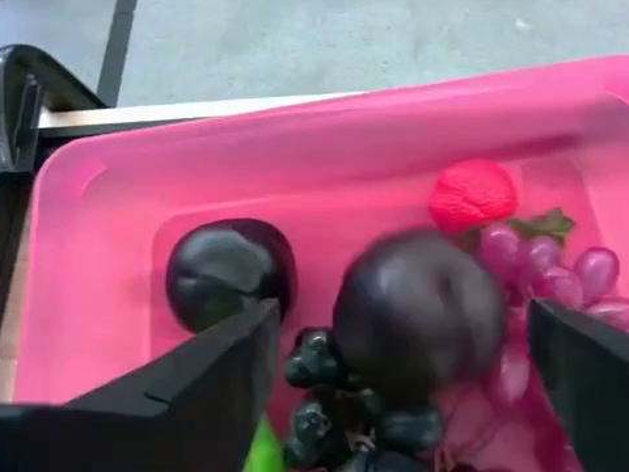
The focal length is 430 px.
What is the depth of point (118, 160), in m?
0.18
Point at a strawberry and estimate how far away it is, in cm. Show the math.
Location: (473, 201)
Edges: (429, 206), (511, 181)
Size in pixels = sqrt((511 - 429)**2 + (206 - 181)**2) = 86 px
Physical size ~ 3.9 cm
Depth = focal length * physical size / size in pixels = 430 * 3.9 / 86 = 19.5 cm
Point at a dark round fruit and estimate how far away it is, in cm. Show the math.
Location: (231, 260)
Edges: (166, 285), (292, 258)
Size in pixels = sqrt((292 - 166)**2 + (285 - 258)**2) = 129 px
Physical size ~ 5.1 cm
Depth = focal length * physical size / size in pixels = 430 * 5.1 / 129 = 17.0 cm
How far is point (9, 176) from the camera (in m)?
0.22
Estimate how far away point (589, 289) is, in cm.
16.2
